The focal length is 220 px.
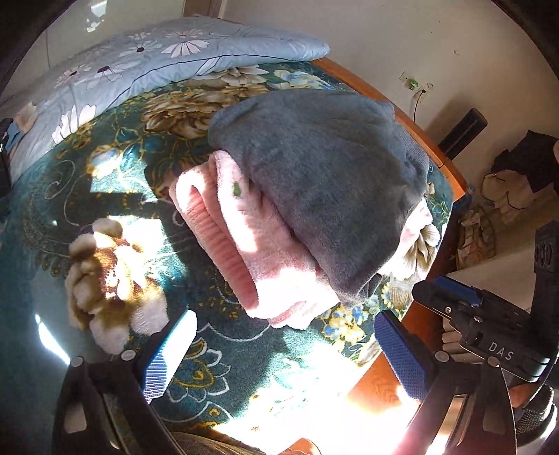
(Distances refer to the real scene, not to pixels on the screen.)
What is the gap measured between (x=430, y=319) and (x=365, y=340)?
2.752 feet

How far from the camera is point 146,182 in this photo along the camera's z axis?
23.0cm

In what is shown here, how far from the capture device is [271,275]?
14.1 centimetres

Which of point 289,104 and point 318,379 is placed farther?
point 318,379

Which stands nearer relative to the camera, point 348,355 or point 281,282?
point 281,282

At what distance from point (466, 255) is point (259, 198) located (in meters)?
1.30

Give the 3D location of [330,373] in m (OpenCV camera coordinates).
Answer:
(0.054, 0.149, 0.209)

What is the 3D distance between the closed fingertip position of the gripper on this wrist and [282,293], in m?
0.01

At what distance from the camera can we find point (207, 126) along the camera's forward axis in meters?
0.29

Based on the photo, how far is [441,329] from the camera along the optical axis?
0.78 metres

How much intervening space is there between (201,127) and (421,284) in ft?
1.17

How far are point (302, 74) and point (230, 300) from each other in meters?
0.61

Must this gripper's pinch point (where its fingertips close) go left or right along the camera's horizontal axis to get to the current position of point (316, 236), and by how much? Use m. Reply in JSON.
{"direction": "right", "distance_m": 0.022}

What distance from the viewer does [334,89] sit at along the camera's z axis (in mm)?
473

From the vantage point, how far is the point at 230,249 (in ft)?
0.57

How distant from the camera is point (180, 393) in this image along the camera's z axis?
6.14 inches

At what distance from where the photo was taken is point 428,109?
111.4cm

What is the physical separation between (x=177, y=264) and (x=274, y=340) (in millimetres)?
128

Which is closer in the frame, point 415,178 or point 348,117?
point 348,117

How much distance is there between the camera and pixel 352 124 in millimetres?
178

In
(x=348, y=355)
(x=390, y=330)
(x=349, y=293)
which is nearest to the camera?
(x=390, y=330)

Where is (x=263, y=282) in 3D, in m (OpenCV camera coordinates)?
(-0.013, 0.025, 0.138)

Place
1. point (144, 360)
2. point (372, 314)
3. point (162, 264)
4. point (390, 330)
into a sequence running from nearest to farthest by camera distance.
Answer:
point (144, 360) < point (390, 330) < point (162, 264) < point (372, 314)

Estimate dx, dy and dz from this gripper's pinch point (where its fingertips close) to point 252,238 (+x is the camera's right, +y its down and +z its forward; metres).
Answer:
(-0.022, -0.039, 0.020)

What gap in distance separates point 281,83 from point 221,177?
426 millimetres

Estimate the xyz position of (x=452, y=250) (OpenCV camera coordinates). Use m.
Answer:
(1.062, 0.037, 1.031)

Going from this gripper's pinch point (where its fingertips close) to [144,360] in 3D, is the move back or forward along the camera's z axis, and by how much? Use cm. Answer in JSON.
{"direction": "back", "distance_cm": 6.8}
